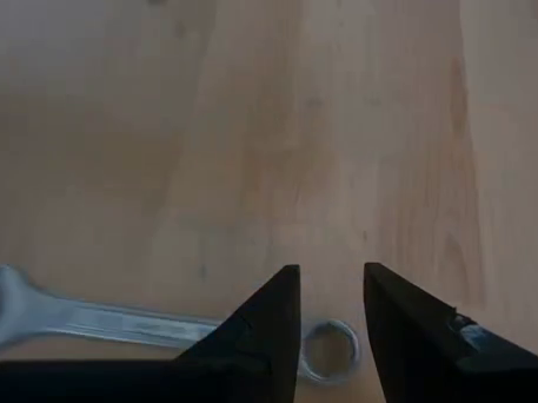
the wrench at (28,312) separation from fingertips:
4.3 inches
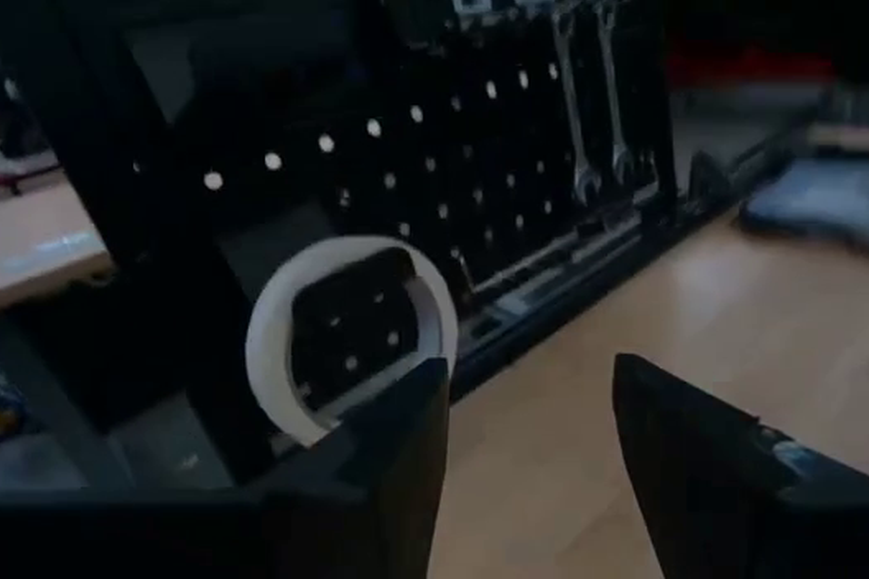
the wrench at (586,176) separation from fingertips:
13.9 inches
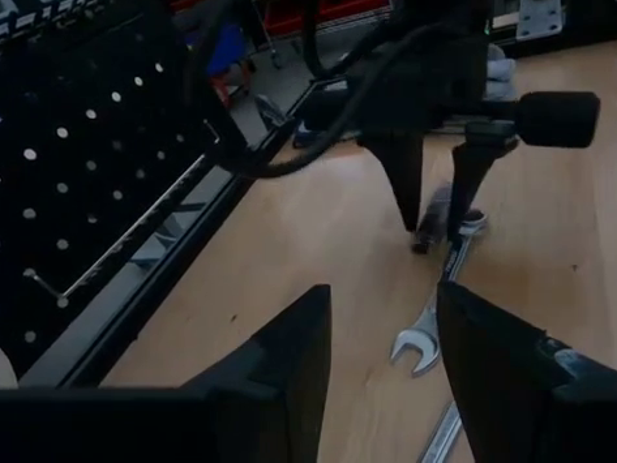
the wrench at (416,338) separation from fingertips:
6.5 inches
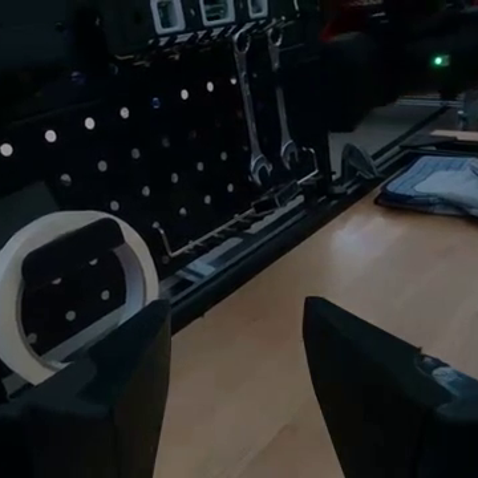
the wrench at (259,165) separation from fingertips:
13.6 inches
